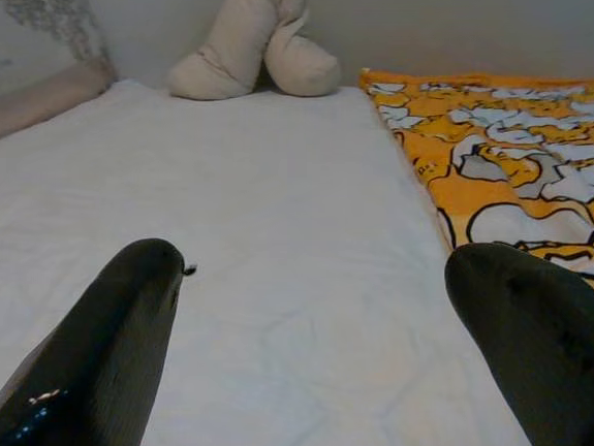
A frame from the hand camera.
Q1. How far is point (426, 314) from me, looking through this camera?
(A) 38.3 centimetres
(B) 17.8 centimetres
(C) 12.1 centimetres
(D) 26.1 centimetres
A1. A

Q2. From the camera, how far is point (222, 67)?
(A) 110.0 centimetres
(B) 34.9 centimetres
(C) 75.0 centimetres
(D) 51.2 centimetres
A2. A

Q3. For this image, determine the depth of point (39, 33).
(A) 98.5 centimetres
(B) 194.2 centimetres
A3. A

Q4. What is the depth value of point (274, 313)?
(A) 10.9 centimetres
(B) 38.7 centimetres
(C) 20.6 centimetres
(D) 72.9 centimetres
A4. B

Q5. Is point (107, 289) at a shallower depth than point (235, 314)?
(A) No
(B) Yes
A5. B

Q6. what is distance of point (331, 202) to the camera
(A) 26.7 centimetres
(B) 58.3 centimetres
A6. B

